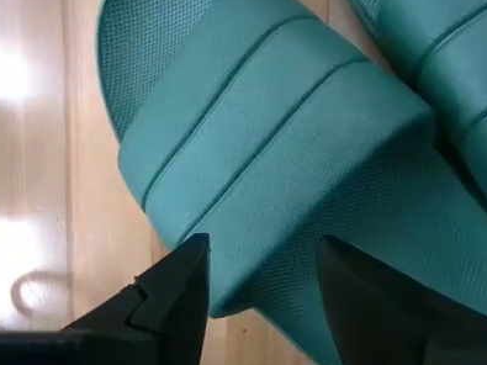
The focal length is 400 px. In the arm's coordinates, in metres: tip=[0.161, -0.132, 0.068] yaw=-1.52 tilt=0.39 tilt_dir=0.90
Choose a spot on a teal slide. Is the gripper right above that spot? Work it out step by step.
Teal slide: at (280, 154)
Going straight down, the gripper lands at: (280, 232)
Offset right in the picture ≈ -0.001 m
Offset up in the picture ≈ 0.026 m
Picture right, in the arm's axes = (cos(yaw), sin(yaw)) = (cos(-1.52), sin(-1.52)) = (0.051, -0.999)
Picture up, in the arm's axes = (-sin(yaw), cos(yaw)) = (0.999, 0.051)
Move = offset right × picture right + offset up × picture up = -0.001 × (0.051, -0.999) + 0.026 × (0.999, 0.051) = (0.026, 0.002) m
Goal = tip + move = (0.161, -0.132) + (0.026, 0.002) = (0.187, -0.130) m
Length of the move = √(0.026² + 0.002²) = 0.026 m
Lined up (within 0.02 m)? 0.026 ≥ 0.02, so no
